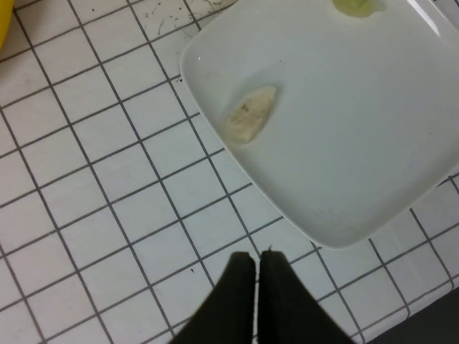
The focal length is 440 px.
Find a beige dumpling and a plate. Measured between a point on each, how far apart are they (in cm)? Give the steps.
Beige dumpling: at (248, 117), depth ≈ 37.4 cm
Plate: at (390, 101), depth ≈ 41.0 cm
Offset across the image ≈ 13.4 cm
Depth offset = 41.0 − 37.4 = 3.6 cm
Straight-line distance = √(offset across the image² + depth offset²) = √(13.4² + 3.6²) = 13.9 cm
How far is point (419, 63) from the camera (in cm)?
41.6
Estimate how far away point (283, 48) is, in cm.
40.7
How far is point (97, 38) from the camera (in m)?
0.401
